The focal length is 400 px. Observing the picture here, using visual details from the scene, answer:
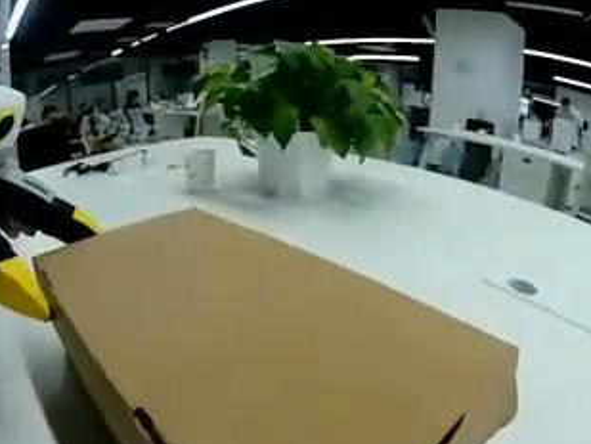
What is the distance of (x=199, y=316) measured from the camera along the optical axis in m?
0.18

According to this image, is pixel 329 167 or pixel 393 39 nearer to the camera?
pixel 329 167

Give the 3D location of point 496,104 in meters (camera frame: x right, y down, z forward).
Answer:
(2.691, -1.742, 4.915)

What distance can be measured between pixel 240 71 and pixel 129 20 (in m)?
6.00

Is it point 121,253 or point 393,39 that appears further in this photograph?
point 393,39

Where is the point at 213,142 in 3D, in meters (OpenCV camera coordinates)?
(-0.330, -0.336, 1.628)

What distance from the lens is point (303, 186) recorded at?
75.1 cm

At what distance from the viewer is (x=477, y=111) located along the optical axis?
16.667ft

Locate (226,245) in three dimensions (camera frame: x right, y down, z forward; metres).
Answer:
(-0.044, 0.015, 0.260)

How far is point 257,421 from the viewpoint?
11.5cm

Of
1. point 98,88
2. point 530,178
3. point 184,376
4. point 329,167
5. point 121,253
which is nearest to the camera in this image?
point 184,376

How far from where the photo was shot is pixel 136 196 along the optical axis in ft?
2.64

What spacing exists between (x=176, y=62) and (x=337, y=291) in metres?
6.79

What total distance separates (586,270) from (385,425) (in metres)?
0.59

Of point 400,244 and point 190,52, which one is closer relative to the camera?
point 400,244

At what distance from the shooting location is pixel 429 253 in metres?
0.53

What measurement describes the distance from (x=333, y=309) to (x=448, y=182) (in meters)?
0.93

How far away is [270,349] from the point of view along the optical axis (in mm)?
154

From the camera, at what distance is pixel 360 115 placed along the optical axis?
0.67 meters

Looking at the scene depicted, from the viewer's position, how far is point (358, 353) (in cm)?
15.2

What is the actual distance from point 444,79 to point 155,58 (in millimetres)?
4367

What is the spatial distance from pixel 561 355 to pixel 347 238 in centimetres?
32.7

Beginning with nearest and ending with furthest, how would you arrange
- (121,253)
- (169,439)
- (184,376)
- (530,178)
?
(169,439)
(184,376)
(121,253)
(530,178)
